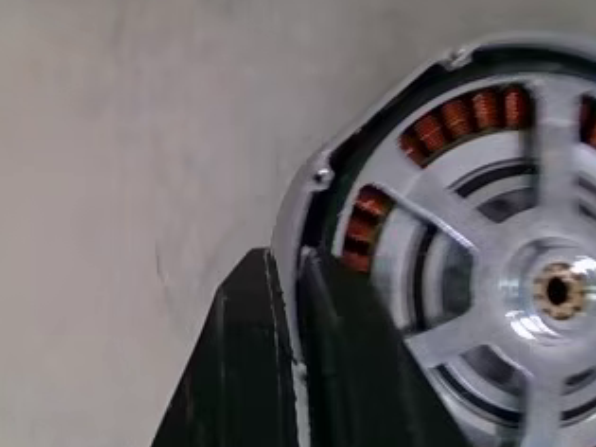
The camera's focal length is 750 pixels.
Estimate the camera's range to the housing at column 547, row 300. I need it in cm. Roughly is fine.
11
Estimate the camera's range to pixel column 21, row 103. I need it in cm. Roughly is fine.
18
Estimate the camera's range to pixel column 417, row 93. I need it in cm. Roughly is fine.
12
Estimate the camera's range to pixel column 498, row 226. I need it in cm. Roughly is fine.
11
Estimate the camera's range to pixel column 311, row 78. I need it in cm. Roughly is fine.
18
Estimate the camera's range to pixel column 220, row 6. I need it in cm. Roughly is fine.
18
